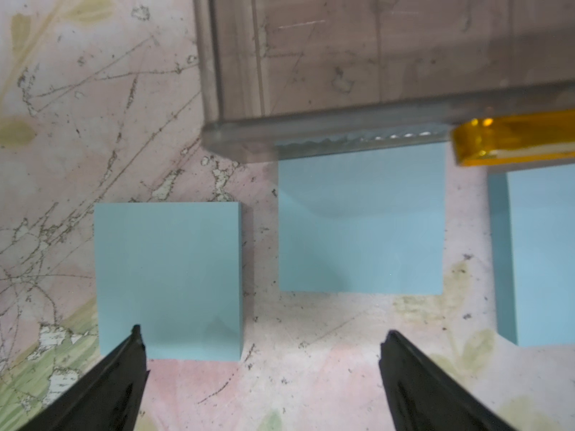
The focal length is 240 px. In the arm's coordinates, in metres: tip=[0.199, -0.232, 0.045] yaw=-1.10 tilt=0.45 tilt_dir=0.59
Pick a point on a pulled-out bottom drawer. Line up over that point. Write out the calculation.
Pulled-out bottom drawer: at (335, 68)
Where the gripper would land: (268, 307)
Error right in the picture ≈ 0.036 m
Error up in the picture ≈ 0.116 m
Picture right, in the arm's axes = (cos(yaw), sin(yaw)) = (cos(-1.10), sin(-1.10)) = (0.454, -0.891)
Picture up, in the arm's axes = (-sin(yaw), cos(yaw)) = (0.891, 0.454)
Move = error right × picture right + error up × picture up = 0.036 × (0.454, -0.891) + 0.116 × (0.891, 0.454) = (0.120, 0.021) m
Target = tip + move = (0.199, -0.232) + (0.120, 0.021) = (0.319, -0.211) m
Distance to move = √(0.120² + 0.021²) = 0.122 m
Lined up to begin with (within 0.02 m)? 0.122 ≥ 0.02, so no
